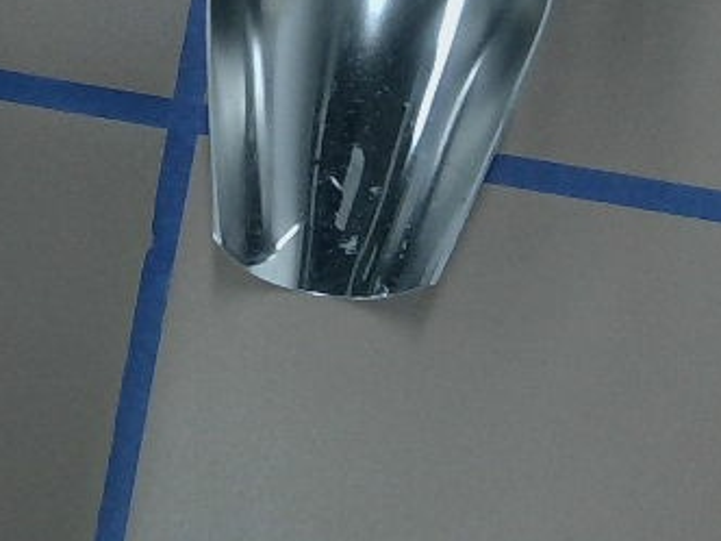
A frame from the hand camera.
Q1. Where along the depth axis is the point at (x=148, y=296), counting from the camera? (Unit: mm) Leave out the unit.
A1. 325

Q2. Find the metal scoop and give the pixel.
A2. (x=376, y=38)

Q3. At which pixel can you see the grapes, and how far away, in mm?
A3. not in this picture

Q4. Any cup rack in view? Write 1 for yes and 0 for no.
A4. 0

